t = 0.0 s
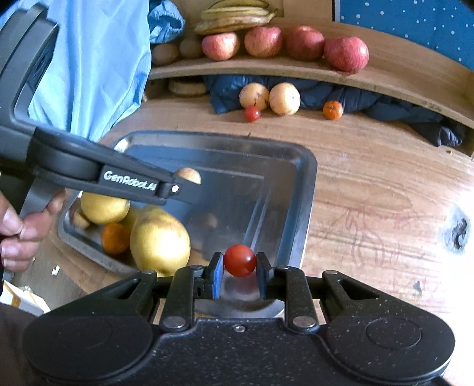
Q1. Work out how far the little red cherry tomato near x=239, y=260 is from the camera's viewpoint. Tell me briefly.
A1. Roughly 13.1 cm.

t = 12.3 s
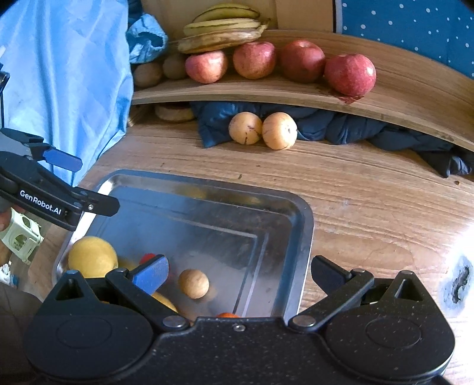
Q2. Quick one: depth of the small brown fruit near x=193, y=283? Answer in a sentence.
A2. It's about 18.7 cm away.

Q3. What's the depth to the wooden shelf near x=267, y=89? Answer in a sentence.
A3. The camera is 28.2 cm from the wooden shelf near x=267, y=89.

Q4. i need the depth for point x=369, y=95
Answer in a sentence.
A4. It's about 24.6 cm away.

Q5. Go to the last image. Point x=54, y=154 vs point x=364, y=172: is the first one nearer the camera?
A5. yes

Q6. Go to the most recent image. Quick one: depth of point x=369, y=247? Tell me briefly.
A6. Around 20.0 cm.

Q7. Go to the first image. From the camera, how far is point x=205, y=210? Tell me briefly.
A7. Looks like 23.3 cm.

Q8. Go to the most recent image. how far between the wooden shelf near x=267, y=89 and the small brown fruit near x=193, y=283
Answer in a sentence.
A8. It's about 26.5 cm.

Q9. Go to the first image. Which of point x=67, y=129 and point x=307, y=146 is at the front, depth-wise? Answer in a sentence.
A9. Pretty sure it's point x=307, y=146.

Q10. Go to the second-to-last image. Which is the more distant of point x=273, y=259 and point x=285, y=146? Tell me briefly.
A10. Farther: point x=285, y=146

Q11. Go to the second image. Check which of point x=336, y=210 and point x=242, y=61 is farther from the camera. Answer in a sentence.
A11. Point x=242, y=61 is deeper.

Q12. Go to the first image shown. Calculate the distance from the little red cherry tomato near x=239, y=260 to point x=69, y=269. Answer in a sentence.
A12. I'd say 22.5 cm.

